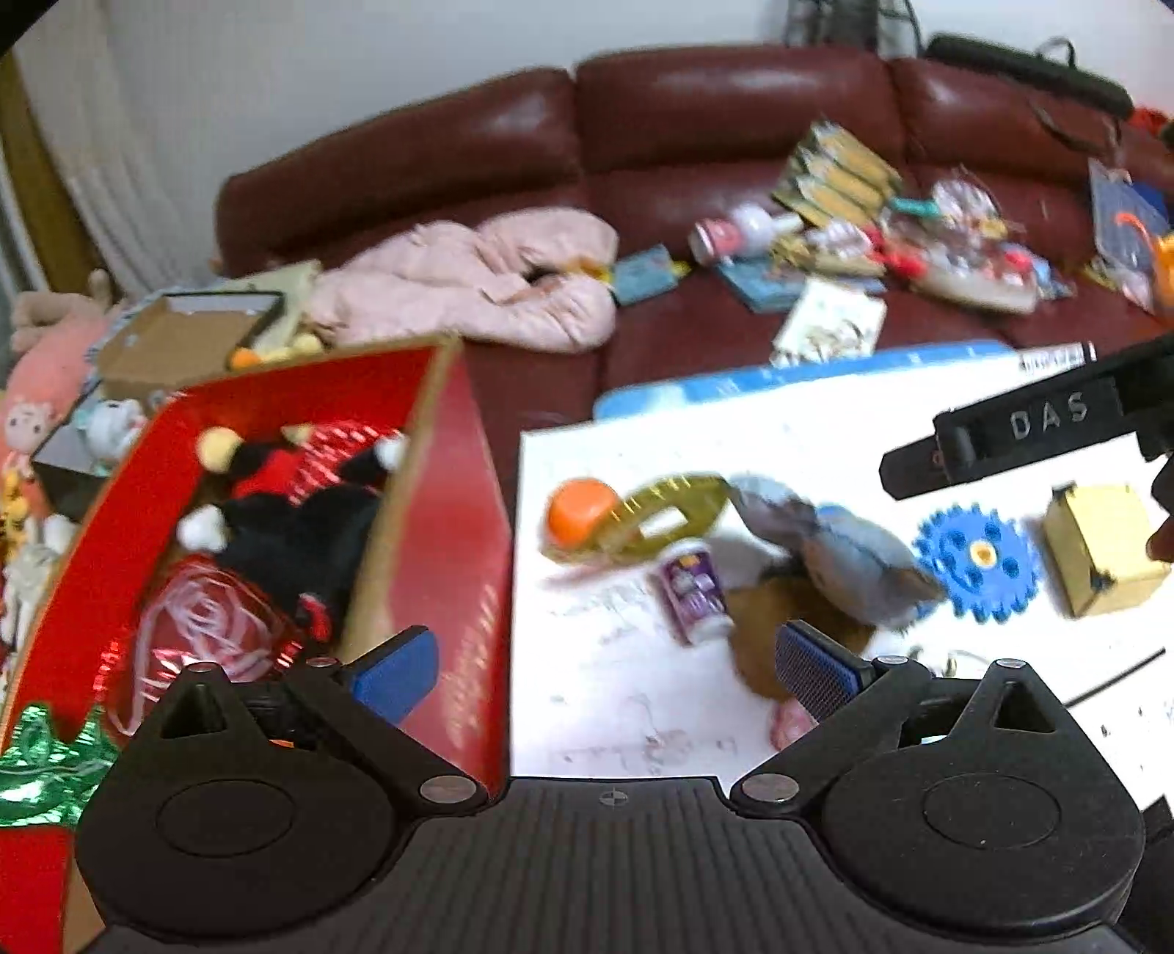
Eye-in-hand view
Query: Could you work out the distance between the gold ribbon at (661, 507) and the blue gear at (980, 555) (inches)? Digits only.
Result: 11.0
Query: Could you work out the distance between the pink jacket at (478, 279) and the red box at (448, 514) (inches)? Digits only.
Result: 27.4
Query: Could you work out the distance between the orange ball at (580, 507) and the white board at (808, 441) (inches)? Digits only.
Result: 9.7
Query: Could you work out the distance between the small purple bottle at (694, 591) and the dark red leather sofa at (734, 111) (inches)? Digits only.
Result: 38.5
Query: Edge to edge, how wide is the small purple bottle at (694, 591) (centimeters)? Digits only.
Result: 4.0
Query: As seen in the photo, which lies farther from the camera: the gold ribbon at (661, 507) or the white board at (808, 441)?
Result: white board
